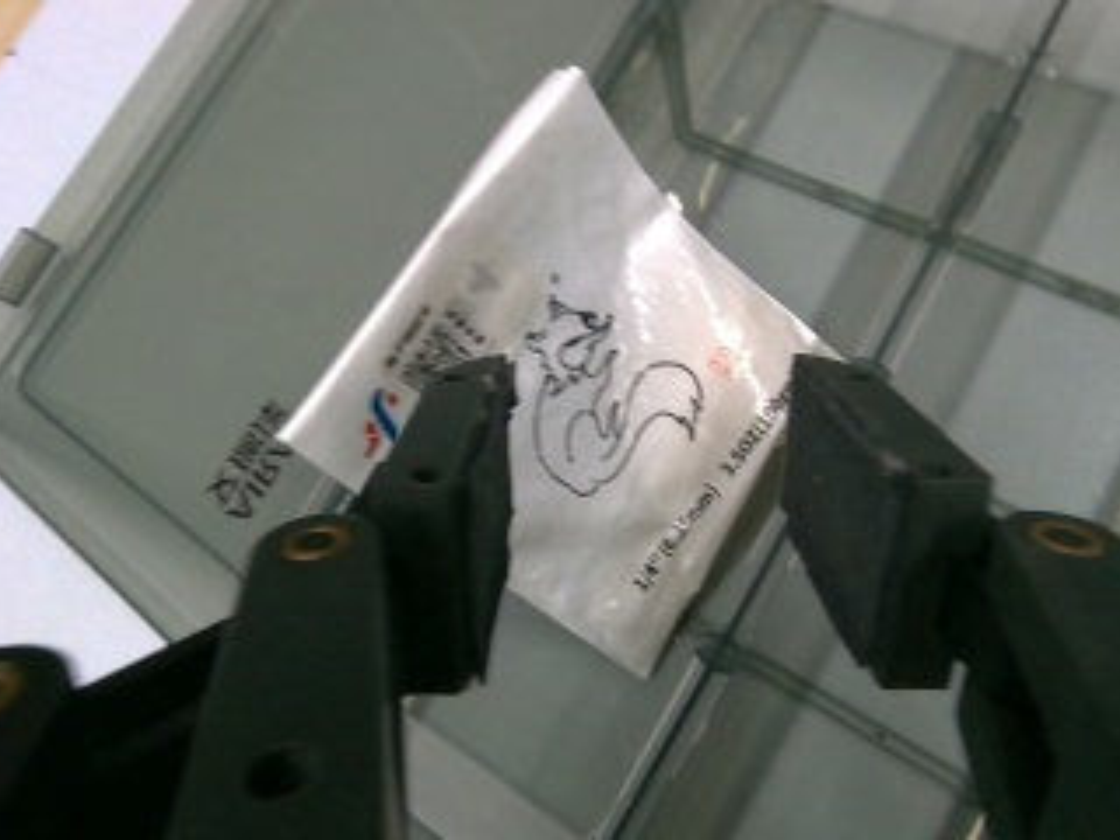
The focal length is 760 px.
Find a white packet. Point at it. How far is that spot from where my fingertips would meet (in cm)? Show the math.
Where the fingertips would meet: pixel (671, 464), depth ≈ 11.2 cm
White packet: pixel (561, 274), depth ≈ 13.6 cm
Forward = object depth - fingertip depth = 13.6 - 11.2 = 2.4 cm
Right of the fingertips ≈ -1.7 cm
Down from the fingertips ≈ -3.2 cm
Total distance = √(forward² + right² + down²) = √(2.4² + (-1.7)² + (-3.2)²) = 4.3 cm
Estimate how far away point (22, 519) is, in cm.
18.5
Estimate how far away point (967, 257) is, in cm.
15.8
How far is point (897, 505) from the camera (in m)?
0.078
